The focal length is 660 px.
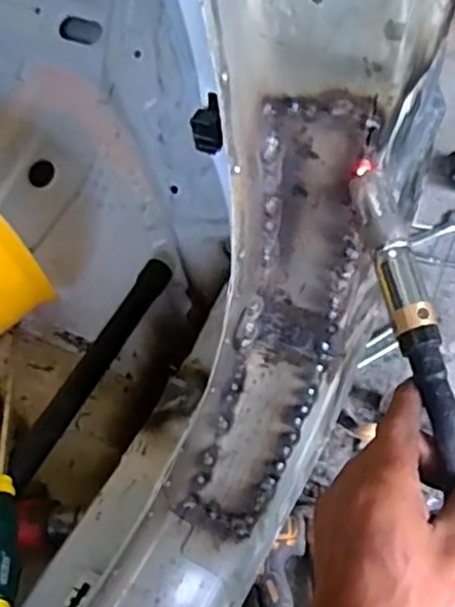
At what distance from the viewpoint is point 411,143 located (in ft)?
1.43

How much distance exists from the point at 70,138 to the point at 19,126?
0.07 meters

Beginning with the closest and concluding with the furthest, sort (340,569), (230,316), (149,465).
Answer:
(340,569), (230,316), (149,465)

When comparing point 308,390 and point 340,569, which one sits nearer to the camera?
point 340,569

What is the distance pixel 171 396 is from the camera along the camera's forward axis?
55.1 cm

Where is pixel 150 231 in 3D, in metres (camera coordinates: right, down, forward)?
(-0.082, -0.071, 0.737)

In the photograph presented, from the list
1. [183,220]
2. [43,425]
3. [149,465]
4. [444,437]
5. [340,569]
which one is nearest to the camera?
[340,569]

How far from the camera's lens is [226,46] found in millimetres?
340

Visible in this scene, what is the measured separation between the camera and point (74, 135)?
2.653 ft

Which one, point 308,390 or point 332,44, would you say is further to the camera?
point 308,390

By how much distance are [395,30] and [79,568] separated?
381 millimetres

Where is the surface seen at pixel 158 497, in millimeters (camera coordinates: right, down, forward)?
(-48, 135, 444)

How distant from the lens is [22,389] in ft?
2.19

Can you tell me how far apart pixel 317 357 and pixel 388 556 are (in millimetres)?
213

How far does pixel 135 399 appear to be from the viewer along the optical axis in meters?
0.66

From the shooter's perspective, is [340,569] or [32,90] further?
[32,90]

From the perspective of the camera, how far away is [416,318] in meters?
0.35

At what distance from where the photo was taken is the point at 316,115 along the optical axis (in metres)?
0.40

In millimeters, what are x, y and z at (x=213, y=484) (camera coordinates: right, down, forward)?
(-11, 138, 485)

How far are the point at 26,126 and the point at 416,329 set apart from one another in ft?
2.05

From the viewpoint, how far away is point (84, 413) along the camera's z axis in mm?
645

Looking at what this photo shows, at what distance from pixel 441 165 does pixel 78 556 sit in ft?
3.78

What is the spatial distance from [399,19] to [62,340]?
48.9 centimetres
